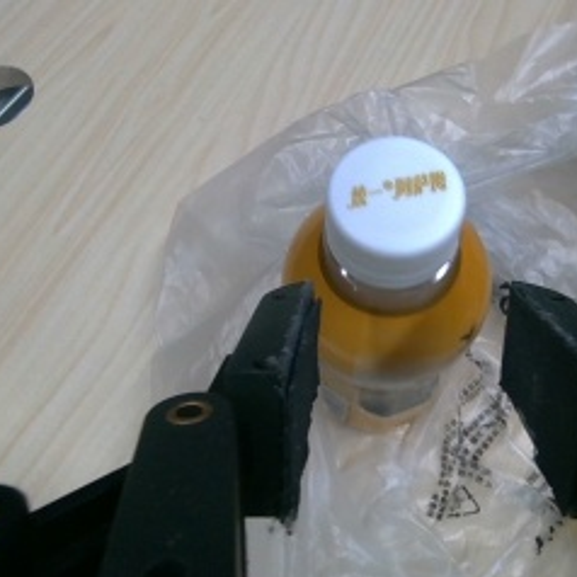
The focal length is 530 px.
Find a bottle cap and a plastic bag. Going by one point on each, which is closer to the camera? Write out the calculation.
Bottle cap: pixel (396, 195), depth ≈ 11.2 cm
Plastic bag: pixel (427, 503), depth ≈ 23.8 cm
Comparison: 11.2 < 23.8
Closer: bottle cap
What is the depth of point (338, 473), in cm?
24.0
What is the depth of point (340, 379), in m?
0.157
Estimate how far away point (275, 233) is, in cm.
23.7
